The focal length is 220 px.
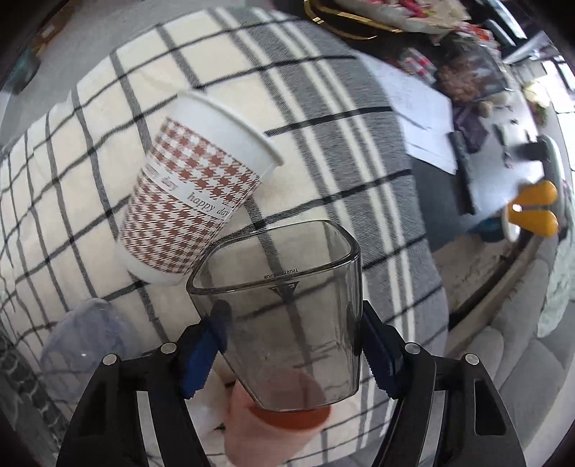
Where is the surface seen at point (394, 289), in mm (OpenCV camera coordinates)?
(94, 39, 183)

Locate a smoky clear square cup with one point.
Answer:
[287, 316]

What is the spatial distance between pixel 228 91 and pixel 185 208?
0.111 metres

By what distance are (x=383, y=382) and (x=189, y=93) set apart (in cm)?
14.5

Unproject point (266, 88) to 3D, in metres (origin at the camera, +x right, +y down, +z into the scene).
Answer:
(-0.018, -0.123, 0.140)

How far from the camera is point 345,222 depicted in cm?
16.5

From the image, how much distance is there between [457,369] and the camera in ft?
0.189

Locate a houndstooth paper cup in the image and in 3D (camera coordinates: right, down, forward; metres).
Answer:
[194,212], at (-0.044, -0.016, 0.093)

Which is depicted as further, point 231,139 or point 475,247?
point 475,247

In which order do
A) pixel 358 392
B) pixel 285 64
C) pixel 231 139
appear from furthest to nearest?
pixel 358 392, pixel 285 64, pixel 231 139

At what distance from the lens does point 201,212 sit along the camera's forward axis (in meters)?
0.095

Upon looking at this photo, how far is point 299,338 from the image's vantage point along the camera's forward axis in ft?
0.275

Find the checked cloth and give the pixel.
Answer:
(90,172)

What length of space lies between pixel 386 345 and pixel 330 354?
0.086 ft

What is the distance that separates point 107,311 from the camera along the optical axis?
12.7 centimetres

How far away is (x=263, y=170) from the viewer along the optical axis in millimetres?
103

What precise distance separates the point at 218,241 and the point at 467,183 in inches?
16.53

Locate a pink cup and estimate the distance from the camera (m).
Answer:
[276,427], 0.101 m

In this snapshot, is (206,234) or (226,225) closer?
(206,234)

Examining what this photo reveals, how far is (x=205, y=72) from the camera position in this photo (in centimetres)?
12.7

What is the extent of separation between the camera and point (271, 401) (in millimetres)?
101
